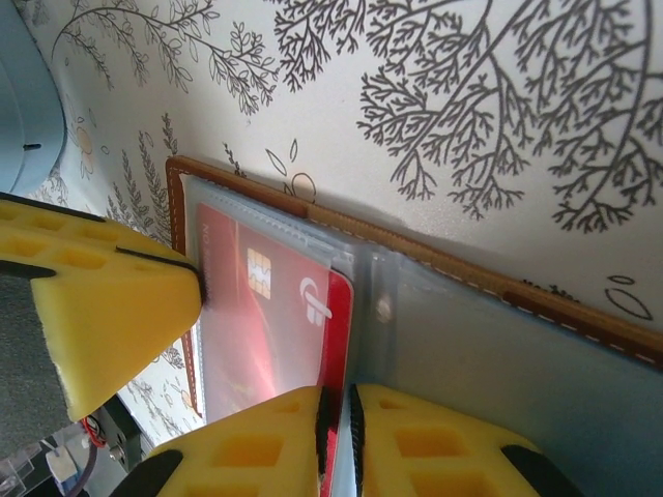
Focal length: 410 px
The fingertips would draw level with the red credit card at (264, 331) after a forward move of 0.013 meters.
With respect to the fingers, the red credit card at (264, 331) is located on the left.
